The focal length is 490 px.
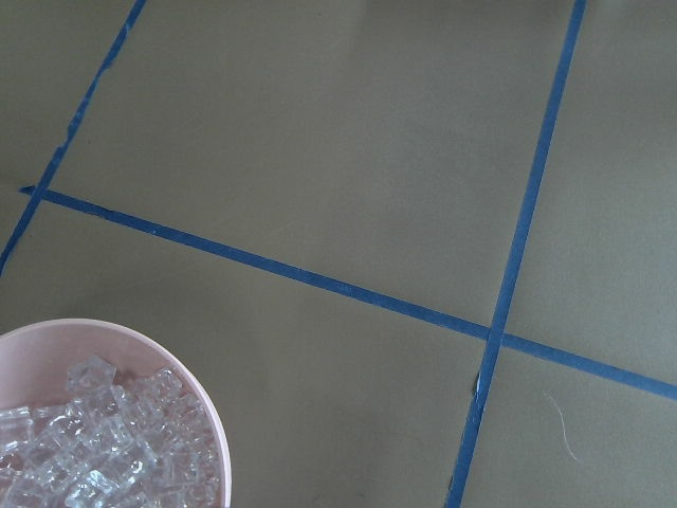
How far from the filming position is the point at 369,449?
0.357 metres

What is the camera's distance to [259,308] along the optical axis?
1.275 ft

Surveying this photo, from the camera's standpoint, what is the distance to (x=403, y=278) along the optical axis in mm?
389

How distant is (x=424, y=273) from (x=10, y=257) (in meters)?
0.347

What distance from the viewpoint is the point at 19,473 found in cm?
31.4

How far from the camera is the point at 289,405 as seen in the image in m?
0.368

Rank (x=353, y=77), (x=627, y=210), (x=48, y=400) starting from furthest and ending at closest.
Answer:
1. (x=353, y=77)
2. (x=627, y=210)
3. (x=48, y=400)

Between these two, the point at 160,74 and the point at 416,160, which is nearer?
the point at 416,160

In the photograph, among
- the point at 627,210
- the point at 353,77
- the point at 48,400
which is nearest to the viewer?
the point at 48,400

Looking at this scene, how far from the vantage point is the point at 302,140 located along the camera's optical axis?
427 millimetres

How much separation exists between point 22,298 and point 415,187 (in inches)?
13.26

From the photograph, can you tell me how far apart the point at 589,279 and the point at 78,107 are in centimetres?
46.6

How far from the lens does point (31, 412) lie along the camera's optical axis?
1.111ft

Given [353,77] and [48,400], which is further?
[353,77]

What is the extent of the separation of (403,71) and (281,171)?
14.4 centimetres

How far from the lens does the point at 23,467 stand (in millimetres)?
315

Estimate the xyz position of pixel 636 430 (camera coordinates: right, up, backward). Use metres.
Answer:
(0.214, -0.128, -0.351)

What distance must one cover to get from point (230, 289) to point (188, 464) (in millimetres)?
132

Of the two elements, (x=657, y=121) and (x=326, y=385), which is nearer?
(x=326, y=385)

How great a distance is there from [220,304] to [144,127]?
0.588ft

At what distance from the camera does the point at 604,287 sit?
37.9 centimetres

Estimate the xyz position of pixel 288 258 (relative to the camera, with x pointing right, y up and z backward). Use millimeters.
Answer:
(-42, -5, -399)

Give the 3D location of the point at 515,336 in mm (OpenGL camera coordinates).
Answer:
(134, -64, -373)
